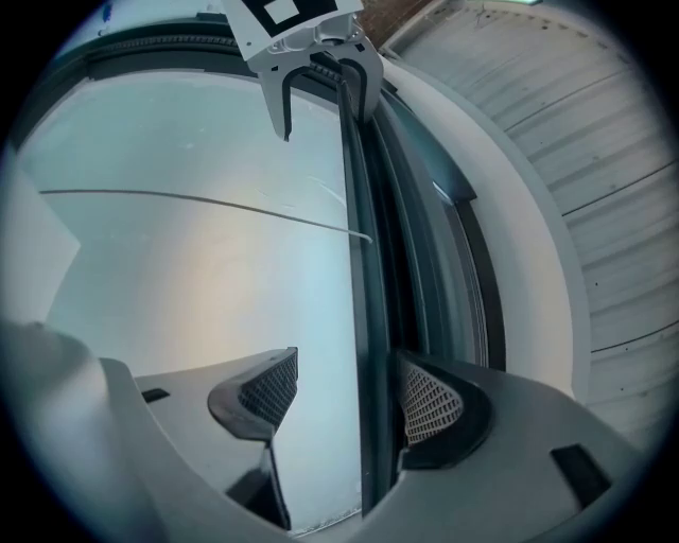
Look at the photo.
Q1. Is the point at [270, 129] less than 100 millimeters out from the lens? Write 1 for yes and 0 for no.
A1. 0

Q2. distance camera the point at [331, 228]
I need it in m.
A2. 0.186 meters

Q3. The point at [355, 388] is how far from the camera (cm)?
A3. 15.5 centimeters

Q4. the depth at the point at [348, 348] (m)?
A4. 0.164 meters

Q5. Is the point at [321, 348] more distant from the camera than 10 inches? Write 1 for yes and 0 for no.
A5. 0

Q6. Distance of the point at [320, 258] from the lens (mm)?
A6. 175 millimeters

